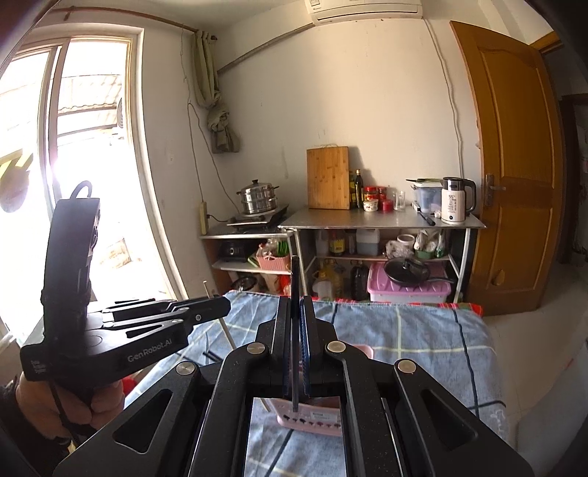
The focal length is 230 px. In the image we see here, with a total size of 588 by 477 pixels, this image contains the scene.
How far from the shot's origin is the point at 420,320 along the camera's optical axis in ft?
1.542

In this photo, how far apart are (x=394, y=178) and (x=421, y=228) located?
53.1 centimetres

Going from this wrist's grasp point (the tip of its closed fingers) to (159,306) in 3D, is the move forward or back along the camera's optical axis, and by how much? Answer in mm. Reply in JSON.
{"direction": "forward", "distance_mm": 38}

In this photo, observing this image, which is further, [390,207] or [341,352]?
[390,207]

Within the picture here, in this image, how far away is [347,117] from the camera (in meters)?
1.355

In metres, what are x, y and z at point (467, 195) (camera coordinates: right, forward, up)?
(0.924, 0.906, 0.268)

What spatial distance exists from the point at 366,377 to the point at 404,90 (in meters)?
1.694

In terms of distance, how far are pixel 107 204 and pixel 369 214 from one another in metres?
3.310

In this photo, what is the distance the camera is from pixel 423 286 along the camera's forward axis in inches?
46.04

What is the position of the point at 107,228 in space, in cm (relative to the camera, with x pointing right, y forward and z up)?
(-295.4, 270.4, 28.9)

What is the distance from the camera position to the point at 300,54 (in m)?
1.245

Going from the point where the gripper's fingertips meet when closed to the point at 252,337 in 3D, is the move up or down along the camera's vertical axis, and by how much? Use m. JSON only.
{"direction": "down", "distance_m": 0.193}

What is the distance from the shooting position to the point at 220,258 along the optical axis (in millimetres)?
1728

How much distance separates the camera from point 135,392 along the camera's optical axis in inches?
13.65

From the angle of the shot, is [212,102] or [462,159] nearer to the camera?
[462,159]

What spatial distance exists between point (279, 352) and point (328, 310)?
532 millimetres

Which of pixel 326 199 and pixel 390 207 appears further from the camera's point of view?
pixel 326 199

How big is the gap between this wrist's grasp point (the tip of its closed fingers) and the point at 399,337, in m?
0.435

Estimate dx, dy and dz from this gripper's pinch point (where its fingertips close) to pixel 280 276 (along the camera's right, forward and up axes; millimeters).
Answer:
(-96, 1627, -201)

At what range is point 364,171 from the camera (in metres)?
1.463

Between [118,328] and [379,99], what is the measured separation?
1.685 m

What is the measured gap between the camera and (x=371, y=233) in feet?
4.826

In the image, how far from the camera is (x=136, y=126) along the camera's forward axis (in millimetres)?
1049

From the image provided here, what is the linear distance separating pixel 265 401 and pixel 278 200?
157.3 cm

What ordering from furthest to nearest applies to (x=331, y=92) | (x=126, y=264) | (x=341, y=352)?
(x=126, y=264) → (x=331, y=92) → (x=341, y=352)

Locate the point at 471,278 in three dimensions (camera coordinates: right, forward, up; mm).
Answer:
(1143, 1101, -204)

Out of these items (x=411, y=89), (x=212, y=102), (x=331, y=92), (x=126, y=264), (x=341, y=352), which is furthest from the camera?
(x=126, y=264)
